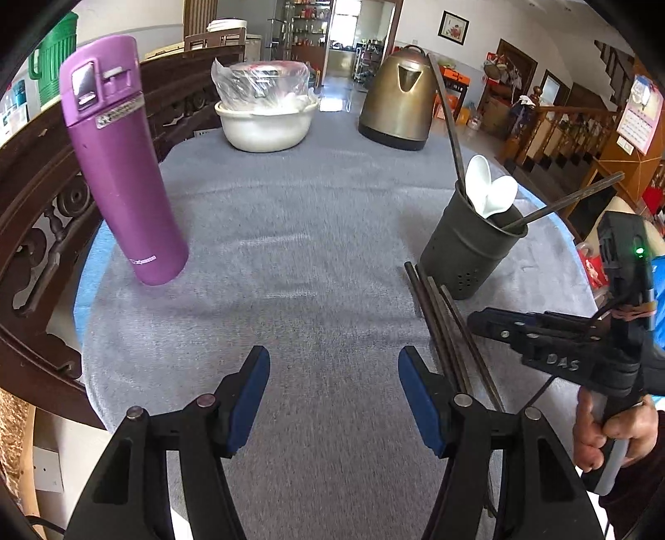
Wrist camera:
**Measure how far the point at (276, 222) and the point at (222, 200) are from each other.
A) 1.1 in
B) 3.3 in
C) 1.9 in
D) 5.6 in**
B

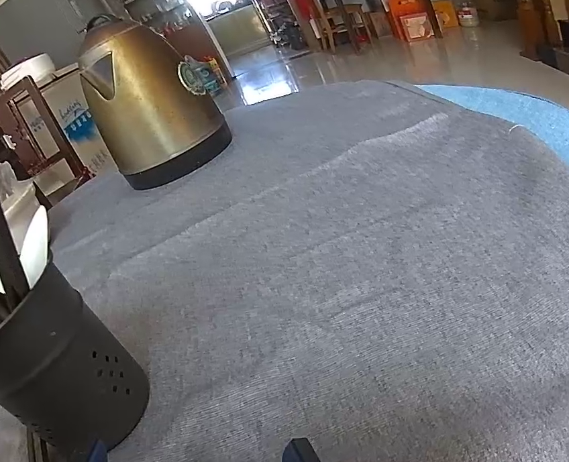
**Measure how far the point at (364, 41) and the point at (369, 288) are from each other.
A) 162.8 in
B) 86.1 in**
A

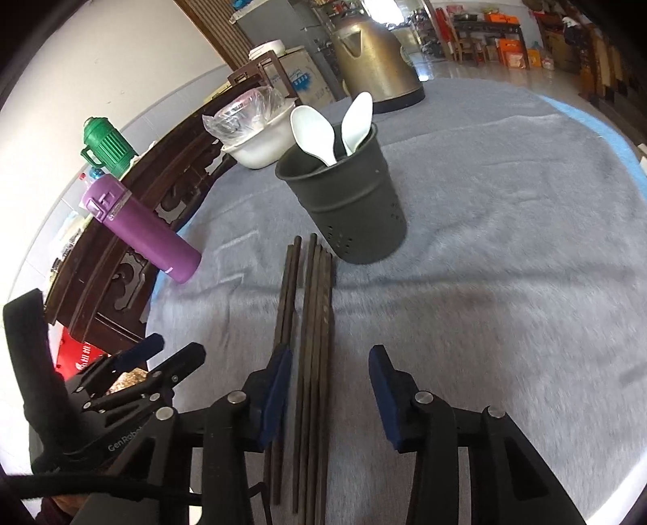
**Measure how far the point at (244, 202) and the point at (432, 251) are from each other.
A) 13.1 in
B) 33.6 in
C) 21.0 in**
A

